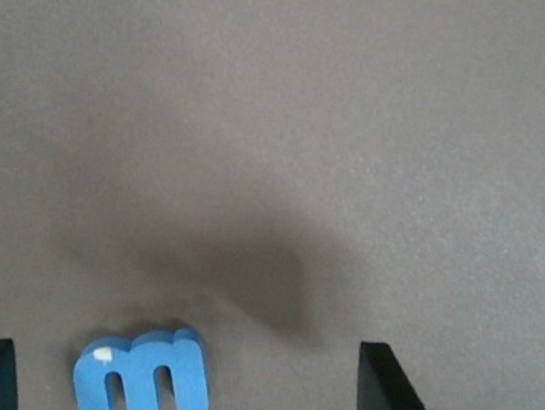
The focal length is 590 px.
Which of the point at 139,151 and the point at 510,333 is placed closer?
the point at 139,151

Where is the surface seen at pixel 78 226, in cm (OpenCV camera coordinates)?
(-5.4, 0.6, 16.1)

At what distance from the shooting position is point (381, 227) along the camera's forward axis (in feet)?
0.555

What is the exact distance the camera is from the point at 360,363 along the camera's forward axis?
0.151 m

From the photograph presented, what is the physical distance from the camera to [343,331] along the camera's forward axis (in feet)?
0.574

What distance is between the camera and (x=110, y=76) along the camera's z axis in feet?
0.503

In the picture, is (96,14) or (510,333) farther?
(510,333)

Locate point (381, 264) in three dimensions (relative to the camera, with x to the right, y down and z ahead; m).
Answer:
(0.030, 0.016, 0.171)

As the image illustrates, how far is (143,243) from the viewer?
164mm

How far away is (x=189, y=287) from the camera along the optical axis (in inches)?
6.62

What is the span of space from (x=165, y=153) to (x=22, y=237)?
0.047 metres

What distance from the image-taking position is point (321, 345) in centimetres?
17.5

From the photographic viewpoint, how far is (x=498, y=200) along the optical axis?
17.0 cm

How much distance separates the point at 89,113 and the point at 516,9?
0.388ft

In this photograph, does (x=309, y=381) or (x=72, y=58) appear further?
(x=309, y=381)

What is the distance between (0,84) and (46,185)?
3.0cm

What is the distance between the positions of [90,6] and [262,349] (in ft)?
0.350

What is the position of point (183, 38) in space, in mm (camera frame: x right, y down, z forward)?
(-24, -44, 153)

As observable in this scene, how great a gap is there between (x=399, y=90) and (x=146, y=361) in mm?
101

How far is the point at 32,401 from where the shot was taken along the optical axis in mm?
171

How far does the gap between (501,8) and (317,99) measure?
55 mm
